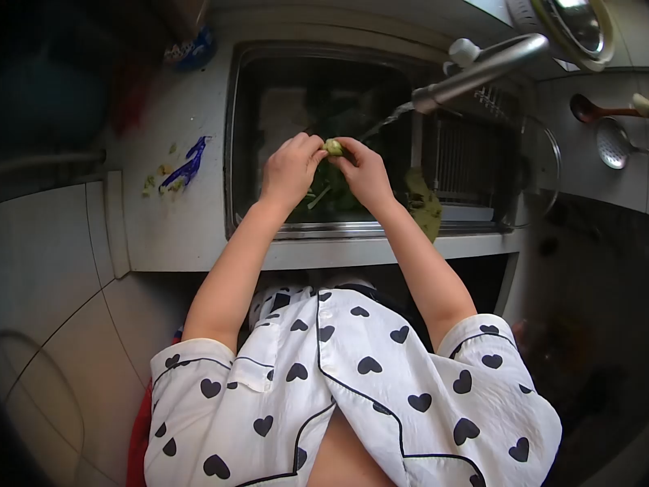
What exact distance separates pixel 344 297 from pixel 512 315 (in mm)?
719

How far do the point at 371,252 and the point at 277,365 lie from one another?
33.5cm

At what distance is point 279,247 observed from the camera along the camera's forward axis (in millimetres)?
498

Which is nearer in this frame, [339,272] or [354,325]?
[354,325]

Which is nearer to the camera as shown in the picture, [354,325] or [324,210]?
[354,325]

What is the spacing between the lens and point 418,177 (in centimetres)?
51.6

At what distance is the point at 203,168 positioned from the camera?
42.4cm

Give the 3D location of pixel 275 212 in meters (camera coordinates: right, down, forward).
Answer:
(-0.067, -0.042, 0.329)

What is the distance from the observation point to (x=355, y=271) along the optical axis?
74.8 centimetres

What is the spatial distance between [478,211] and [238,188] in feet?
2.10

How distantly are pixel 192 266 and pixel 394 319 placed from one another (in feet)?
1.32

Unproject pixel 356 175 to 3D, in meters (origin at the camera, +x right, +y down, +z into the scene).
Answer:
(0.046, -0.099, 0.350)

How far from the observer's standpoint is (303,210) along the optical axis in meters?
0.67

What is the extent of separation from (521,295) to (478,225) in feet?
1.18

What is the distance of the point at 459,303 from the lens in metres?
0.30

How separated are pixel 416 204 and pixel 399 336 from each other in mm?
334

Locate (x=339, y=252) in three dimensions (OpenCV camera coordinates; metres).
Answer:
(0.032, 0.018, 0.513)

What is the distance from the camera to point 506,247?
1.924 ft

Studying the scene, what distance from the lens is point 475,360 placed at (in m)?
0.20

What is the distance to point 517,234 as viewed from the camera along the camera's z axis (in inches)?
22.65
